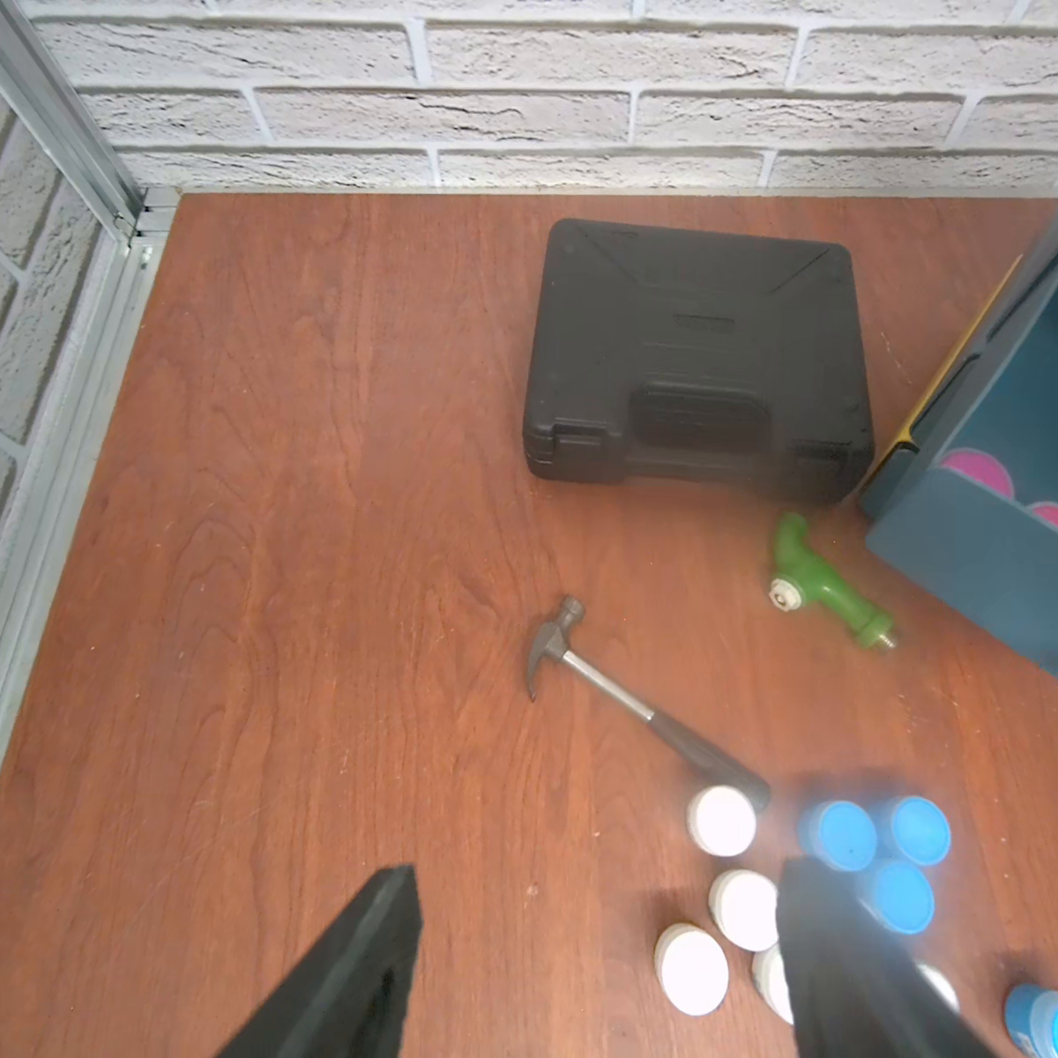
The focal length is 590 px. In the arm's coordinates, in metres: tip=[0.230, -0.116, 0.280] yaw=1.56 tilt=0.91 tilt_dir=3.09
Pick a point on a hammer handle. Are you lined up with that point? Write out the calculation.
Hammer handle: pixel (696, 747)
Where the gripper would land if it went straight down: (578, 852)
Error right in the picture ≈ 0.069 m
Error up in the picture ≈ 0.054 m
Picture right, in the arm's axes = (cos(yaw), sin(yaw)) = (cos(1.56), sin(1.56)) = (0.011, 1.000)
Picture up, in the arm's axes = (-sin(yaw), cos(yaw)) = (-1.000, 0.011)
Move = error right × picture right + error up × picture up = 0.069 × (0.011, 1.000) + 0.054 × (-1.000, 0.011) = (-0.053, 0.070) m
Goal = tip + move = (0.230, -0.116) + (-0.053, 0.070) = (0.177, -0.046) m
Length of the move = √((-0.053)² + 0.070²) = 0.088 m
Lined up (within 0.02 m)? 0.088 ≥ 0.02, so no
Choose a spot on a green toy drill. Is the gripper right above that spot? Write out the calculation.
Green toy drill: pixel (807, 582)
Where the gripper would land if it went straight down: (578, 852)
Error right in the picture ≈ 0.148 m
Error up in the picture ≈ 0.151 m
Picture right, in the arm's axes = (cos(yaw), sin(yaw)) = (cos(1.56), sin(1.56)) = (0.011, 1.000)
Picture up, in the arm's axes = (-sin(yaw), cos(yaw)) = (-1.000, 0.011)
Move = error right × picture right + error up × picture up = 0.148 × (0.011, 1.000) + 0.151 × (-1.000, 0.011) = (-0.149, 0.150) m
Goal = tip + move = (0.230, -0.116) + (-0.149, 0.150) = (0.081, 0.034) m
Length of the move = √((-0.149)² + 0.150²) = 0.211 m
Lined up (within 0.02 m)? 0.211 ≥ 0.02, so no
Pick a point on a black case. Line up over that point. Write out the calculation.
Black case: pixel (696, 372)
Where the gripper would land if it went straight down: (578, 852)
Error right in the picture ≈ 0.073 m
Error up in the picture ≈ 0.275 m
Picture right, in the arm's axes = (cos(yaw), sin(yaw)) = (cos(1.56), sin(1.56)) = (0.011, 1.000)
Picture up, in the arm's axes = (-sin(yaw), cos(yaw)) = (-1.000, 0.011)
Move = error right × picture right + error up × picture up = 0.073 × (0.011, 1.000) + 0.275 × (-1.000, 0.011) = (-0.274, 0.076) m
Goal = tip + move = (0.230, -0.116) + (-0.274, 0.076) = (-0.044, -0.040) m
Length of the move = √((-0.274)² + 0.076²) = 0.284 m
Lined up already (within 0.02 m)? 0.284 ≥ 0.02, so no
